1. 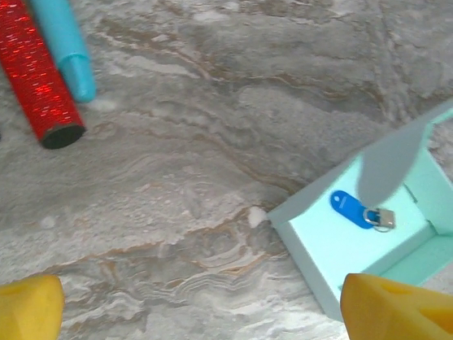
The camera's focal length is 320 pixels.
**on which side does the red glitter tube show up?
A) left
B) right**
A

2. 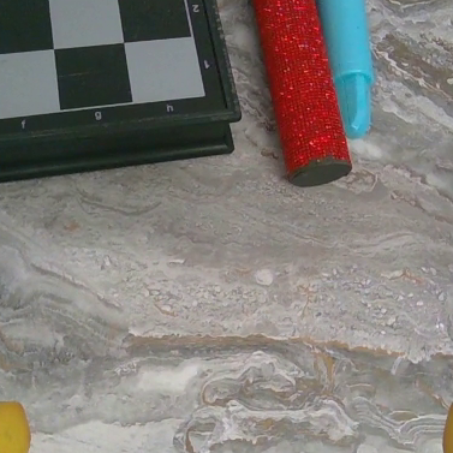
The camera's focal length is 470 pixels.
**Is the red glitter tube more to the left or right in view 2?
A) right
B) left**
A

